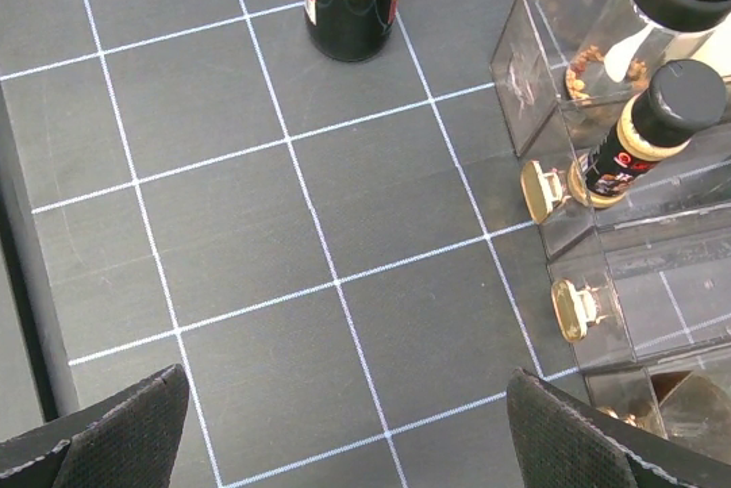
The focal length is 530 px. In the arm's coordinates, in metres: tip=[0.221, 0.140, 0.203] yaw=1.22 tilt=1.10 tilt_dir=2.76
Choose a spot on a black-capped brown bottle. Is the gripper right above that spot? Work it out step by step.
Black-capped brown bottle: pixel (347, 26)
Spot straight below the gripper: (328, 416)
Gap right in the image ≈ 0.007 m
Gap up in the image ≈ 0.254 m
Image right, in the arm's axes = (cos(yaw), sin(yaw)) = (cos(1.22), sin(1.22)) = (0.344, 0.939)
Image up, in the arm's axes = (-sin(yaw), cos(yaw)) = (-0.939, 0.344)
Move = gap right * image right + gap up * image up = 0.007 * (0.344, 0.939) + 0.254 * (-0.939, 0.344) = (-0.236, 0.094) m
Target = tip + move = (0.221, 0.140) + (-0.236, 0.094) = (-0.015, 0.234) m
Length of the move = sqrt((-0.236)^2 + 0.094^2) = 0.254 m
Lined up (within 0.02 m)? 0.254 >= 0.02, so no
